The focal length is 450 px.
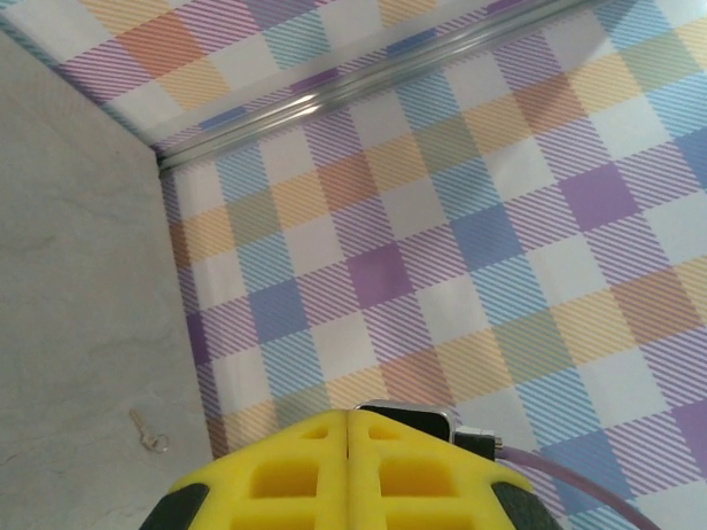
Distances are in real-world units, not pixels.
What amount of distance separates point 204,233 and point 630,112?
28.68 inches

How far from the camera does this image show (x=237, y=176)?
81.7 centimetres

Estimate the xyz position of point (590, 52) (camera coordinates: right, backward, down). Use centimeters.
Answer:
(39.2, -74.6, -35.2)

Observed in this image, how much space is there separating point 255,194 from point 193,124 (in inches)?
6.44

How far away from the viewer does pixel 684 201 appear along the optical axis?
658mm

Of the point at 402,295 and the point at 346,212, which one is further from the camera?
the point at 346,212

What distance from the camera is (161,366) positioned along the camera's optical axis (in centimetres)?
57.2

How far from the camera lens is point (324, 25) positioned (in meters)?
0.68

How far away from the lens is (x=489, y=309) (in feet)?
2.22

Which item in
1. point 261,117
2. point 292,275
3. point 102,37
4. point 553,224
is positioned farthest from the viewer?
point 261,117

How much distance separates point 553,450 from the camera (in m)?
0.61

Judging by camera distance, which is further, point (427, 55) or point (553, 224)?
point (427, 55)

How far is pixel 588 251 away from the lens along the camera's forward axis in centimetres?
66.9

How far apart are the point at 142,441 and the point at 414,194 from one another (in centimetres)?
52.3

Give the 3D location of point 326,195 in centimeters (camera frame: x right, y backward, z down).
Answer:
(-4.6, -77.5, -11.9)

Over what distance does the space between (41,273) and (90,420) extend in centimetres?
15.0

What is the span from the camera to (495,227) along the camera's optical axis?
2.315 ft

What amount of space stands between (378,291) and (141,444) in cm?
38.8

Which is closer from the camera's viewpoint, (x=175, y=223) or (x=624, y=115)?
(x=624, y=115)

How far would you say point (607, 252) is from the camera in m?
0.66

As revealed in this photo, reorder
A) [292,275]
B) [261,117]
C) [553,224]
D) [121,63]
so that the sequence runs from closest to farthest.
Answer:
[121,63], [553,224], [292,275], [261,117]

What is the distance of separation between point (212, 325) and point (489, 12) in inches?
27.67

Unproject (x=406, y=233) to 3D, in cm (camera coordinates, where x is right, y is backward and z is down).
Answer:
(8.6, -73.1, -5.1)
